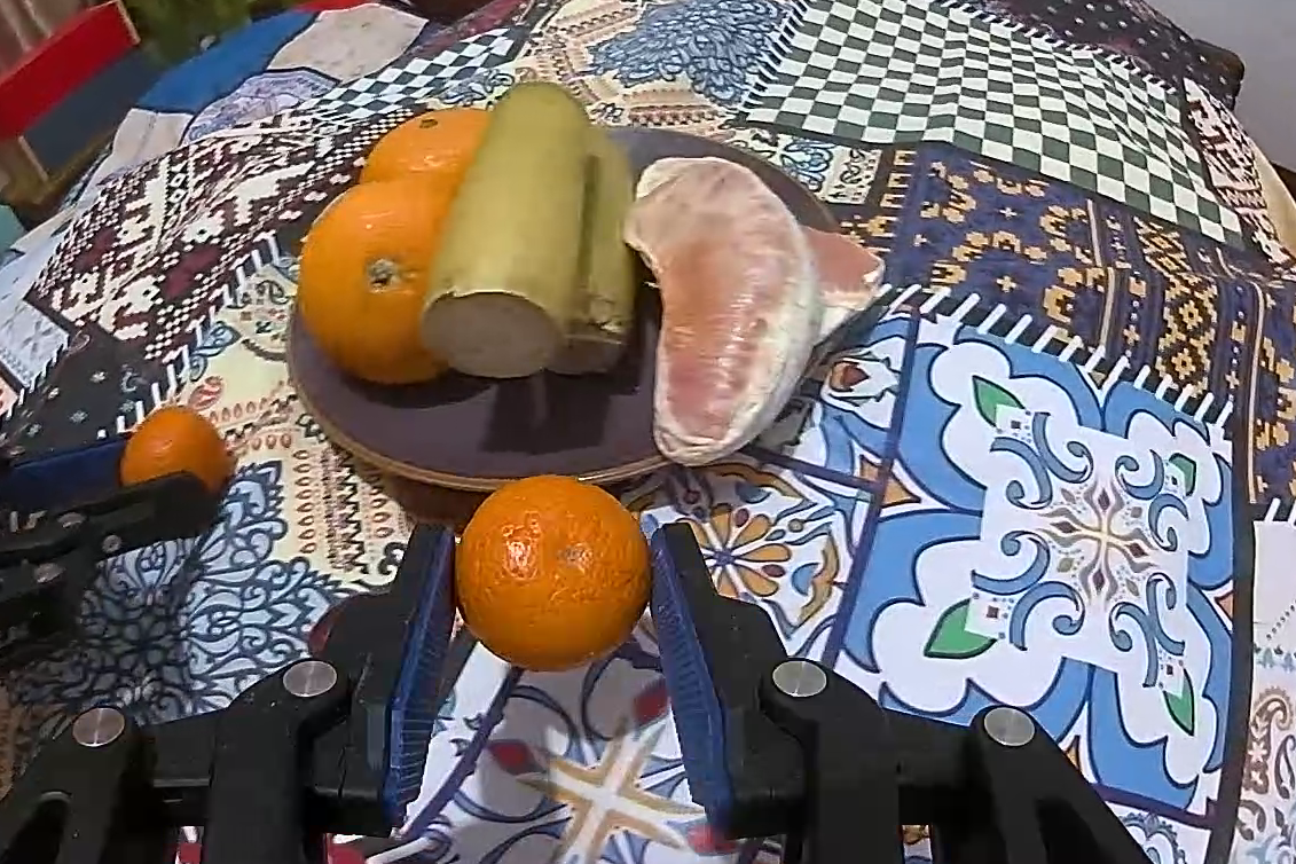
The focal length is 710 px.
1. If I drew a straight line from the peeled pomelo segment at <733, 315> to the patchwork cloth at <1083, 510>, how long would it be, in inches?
4.5 in
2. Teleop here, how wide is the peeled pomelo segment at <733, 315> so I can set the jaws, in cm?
4.4 cm
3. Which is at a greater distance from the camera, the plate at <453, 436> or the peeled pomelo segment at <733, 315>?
The plate
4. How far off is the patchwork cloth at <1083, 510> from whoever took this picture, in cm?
14.9 cm
